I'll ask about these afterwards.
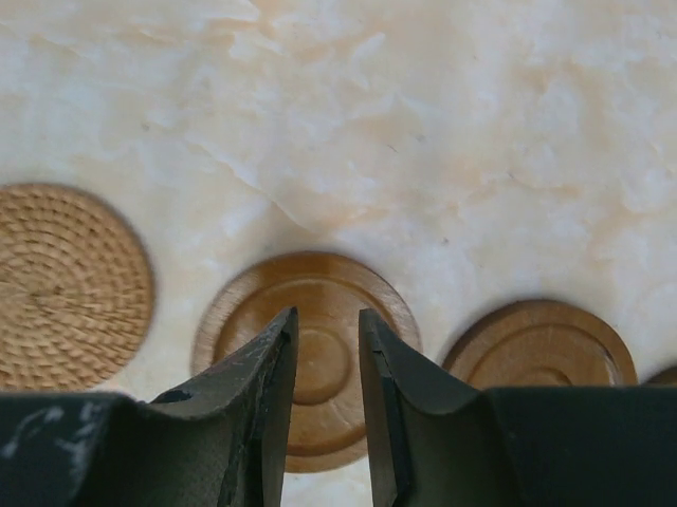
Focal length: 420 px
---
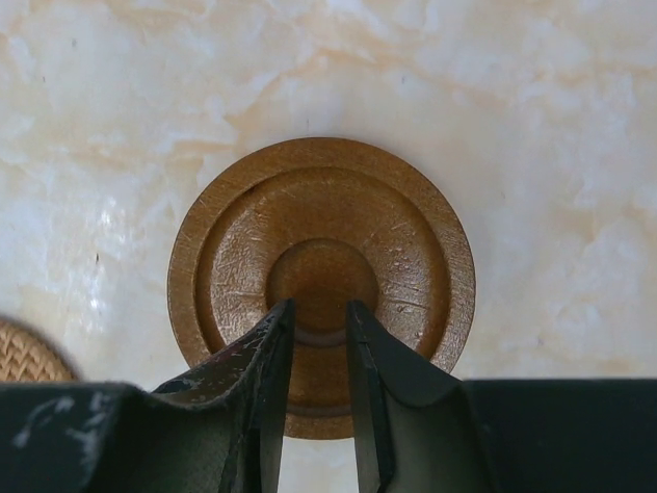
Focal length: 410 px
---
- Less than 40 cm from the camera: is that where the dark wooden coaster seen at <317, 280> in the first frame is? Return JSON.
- {"value": true}
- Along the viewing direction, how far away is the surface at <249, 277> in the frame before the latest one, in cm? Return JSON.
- {"value_cm": 19.0}
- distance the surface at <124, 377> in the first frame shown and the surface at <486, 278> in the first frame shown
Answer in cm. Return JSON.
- {"value_cm": 18.4}
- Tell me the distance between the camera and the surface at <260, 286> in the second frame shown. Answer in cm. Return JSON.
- {"value_cm": 14.8}
